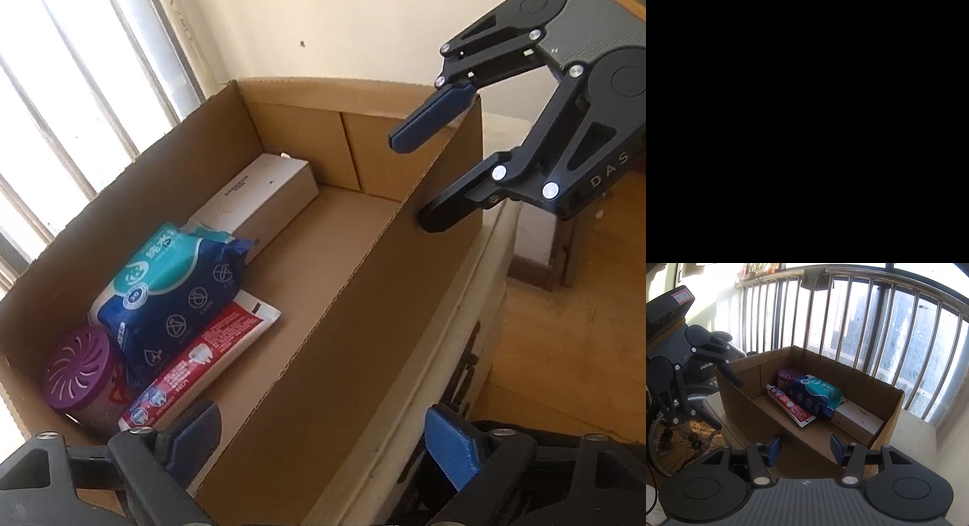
Looking through the camera, the wooden floor at <602, 345> is about 904 millimeters away.
The range from the camera to the spot at <548, 416> is 833 millimeters.
The spot at <506, 500> has a depth from the camera of 65 millimeters.
The range from the camera to the spot at <520, 397> is 885 millimeters.
Out of the spot at <550, 349> and the spot at <136, 108>, closest to the camera is the spot at <136, 108>.
Going straight from the spot at <548, 416> to the wooden floor at <602, 345> covers 259 millimeters.
